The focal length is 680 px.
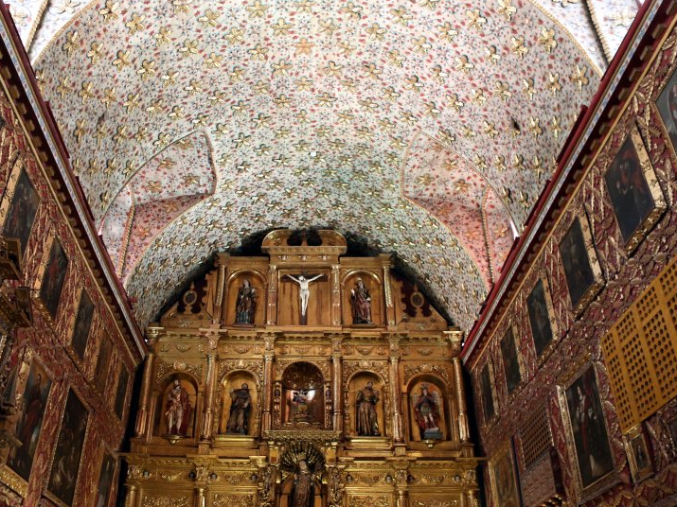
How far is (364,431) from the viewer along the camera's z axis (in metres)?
16.4

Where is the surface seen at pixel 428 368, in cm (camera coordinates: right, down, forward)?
(229, 295, 1737)

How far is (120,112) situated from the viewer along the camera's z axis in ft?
40.5

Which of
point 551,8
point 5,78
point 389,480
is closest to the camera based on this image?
point 5,78

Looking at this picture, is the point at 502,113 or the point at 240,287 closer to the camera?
the point at 502,113

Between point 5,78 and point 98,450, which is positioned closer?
point 5,78

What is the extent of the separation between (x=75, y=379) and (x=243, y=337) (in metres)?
5.92

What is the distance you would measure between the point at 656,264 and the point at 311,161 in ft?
32.7

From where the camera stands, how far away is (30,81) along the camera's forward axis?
9149mm

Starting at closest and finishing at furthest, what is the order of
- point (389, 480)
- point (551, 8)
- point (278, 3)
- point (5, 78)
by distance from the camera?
1. point (5, 78)
2. point (551, 8)
3. point (278, 3)
4. point (389, 480)

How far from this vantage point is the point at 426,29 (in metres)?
12.4

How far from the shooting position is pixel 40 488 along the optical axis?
404 inches

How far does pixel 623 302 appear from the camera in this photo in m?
8.86

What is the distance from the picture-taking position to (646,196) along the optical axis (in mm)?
8391

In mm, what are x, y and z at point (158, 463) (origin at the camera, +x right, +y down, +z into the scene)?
(-4176, 4890, 15389)

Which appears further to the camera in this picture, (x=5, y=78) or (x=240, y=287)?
(x=240, y=287)

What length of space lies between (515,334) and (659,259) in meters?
5.51

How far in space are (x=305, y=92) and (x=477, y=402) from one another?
8316 millimetres

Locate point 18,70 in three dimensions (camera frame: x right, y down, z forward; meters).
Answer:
(-4.18, -2.39, 8.77)

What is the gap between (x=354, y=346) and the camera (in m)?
17.6

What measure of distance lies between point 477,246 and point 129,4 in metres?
9.08

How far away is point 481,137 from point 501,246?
3.21 metres

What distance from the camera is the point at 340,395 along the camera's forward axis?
16.6 meters
